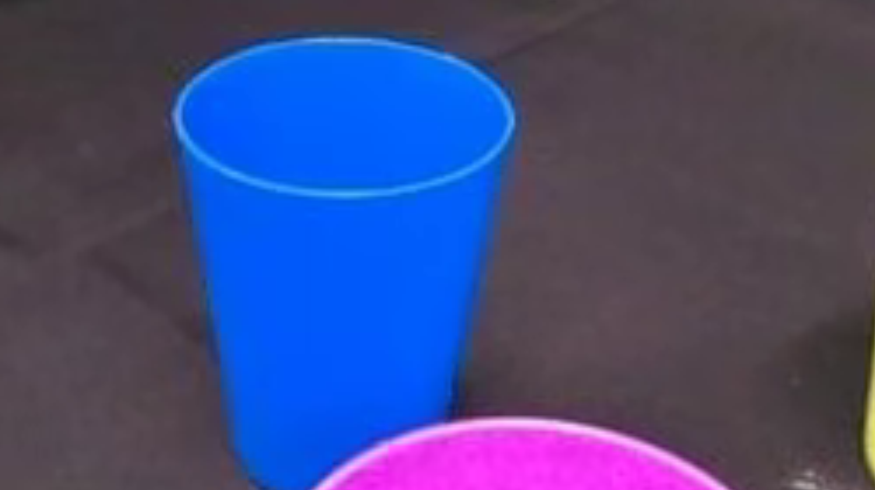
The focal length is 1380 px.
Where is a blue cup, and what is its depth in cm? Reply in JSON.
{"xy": [344, 155], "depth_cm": 30.0}
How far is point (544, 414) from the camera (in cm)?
31.1
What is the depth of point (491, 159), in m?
0.24
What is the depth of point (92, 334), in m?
0.33
